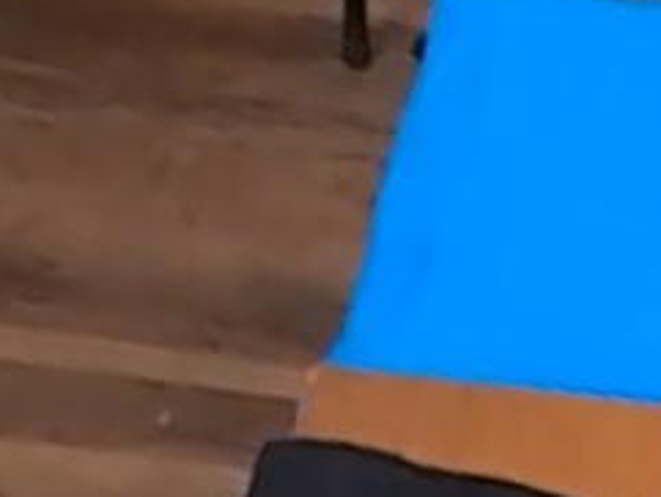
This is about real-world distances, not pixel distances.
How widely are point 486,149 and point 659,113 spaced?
124 mm

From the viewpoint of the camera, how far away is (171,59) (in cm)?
211.0

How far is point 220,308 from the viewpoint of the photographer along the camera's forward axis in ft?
6.041

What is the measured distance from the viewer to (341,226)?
1920mm

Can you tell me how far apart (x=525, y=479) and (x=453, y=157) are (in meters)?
0.519

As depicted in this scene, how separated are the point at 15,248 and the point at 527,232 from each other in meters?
0.842

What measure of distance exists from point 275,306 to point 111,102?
1.229ft

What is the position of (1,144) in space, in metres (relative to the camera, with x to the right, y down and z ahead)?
(-0.356, -0.114, 2.053)

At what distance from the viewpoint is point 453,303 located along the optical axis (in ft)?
4.080

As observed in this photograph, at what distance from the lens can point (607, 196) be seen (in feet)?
3.999

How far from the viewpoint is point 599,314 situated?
3.915 feet

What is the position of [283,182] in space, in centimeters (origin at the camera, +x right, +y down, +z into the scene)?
(-4.9, -6.9, 196.0)

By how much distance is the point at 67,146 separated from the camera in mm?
2042

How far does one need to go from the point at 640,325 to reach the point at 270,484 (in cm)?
45.4

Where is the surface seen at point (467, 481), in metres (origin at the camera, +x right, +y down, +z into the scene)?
(0.058, 0.098, 0.781)

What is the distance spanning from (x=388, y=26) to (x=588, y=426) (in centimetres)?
134.6

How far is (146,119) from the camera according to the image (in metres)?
2.053

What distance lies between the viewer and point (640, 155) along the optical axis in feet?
4.000
